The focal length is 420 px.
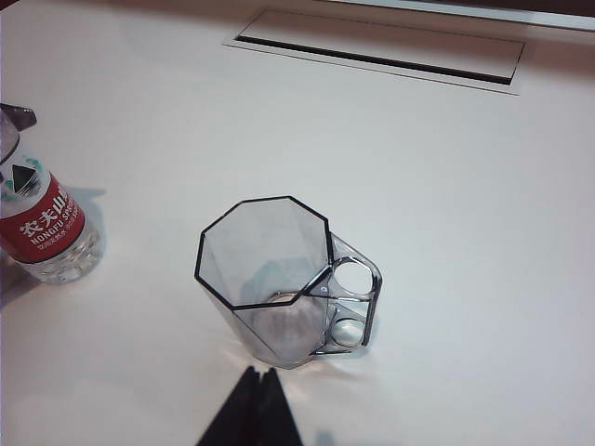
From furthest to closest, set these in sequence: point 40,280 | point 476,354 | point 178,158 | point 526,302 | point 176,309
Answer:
point 178,158, point 40,280, point 176,309, point 526,302, point 476,354

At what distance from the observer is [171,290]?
35.0 cm

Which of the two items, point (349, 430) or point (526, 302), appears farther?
point (526, 302)

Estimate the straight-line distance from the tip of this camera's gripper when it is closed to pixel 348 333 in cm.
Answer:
20.6

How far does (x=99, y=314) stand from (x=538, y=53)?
54.8cm

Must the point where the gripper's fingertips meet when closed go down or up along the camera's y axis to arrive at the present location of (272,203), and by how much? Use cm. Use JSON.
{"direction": "up", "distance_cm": 4.9}

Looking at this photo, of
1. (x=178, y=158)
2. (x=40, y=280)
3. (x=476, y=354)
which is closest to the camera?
(x=476, y=354)

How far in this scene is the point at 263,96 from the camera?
51.5cm

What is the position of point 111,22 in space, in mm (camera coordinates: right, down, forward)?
(-312, -324, 692)

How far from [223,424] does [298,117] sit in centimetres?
43.0

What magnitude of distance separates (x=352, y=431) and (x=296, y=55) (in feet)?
1.529

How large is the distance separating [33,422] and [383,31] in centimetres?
57.4

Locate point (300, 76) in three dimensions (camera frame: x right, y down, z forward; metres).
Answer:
(-0.003, -0.182, 0.533)

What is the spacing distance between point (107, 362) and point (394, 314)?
0.709ft

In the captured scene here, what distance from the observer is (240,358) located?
30.6 centimetres

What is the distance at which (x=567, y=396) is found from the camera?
0.267 meters

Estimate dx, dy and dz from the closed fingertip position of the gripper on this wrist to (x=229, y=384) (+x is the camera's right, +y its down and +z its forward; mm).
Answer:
(-42, 76, 199)

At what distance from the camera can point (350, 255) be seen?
0.789ft

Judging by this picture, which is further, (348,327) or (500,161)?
(500,161)

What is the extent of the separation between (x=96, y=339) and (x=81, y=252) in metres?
0.077

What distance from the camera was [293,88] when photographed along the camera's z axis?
1.699 ft

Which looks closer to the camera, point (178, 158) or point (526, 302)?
point (526, 302)

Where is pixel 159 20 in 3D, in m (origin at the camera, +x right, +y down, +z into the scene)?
(-0.228, -0.320, 0.677)

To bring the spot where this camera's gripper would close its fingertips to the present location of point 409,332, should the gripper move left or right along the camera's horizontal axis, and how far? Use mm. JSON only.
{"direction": "right", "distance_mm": 86}

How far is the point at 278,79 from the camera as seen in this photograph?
53.4cm

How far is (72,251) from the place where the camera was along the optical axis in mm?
346

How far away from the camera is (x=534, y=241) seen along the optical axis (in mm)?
342
